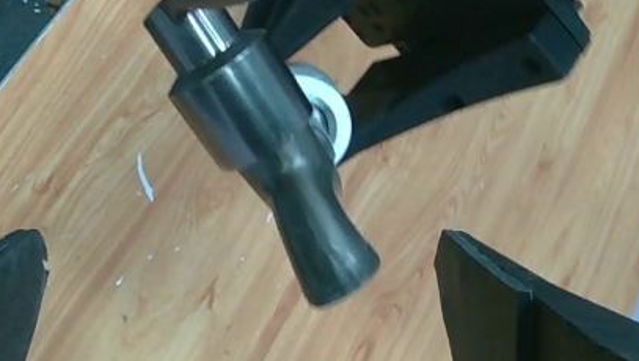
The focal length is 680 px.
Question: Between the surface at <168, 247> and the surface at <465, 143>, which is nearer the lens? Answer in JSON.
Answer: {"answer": "surface at <168, 247>"}

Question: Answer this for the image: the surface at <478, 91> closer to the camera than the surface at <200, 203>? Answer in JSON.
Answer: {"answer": true}

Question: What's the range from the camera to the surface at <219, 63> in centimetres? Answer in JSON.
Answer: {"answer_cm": 15.3}

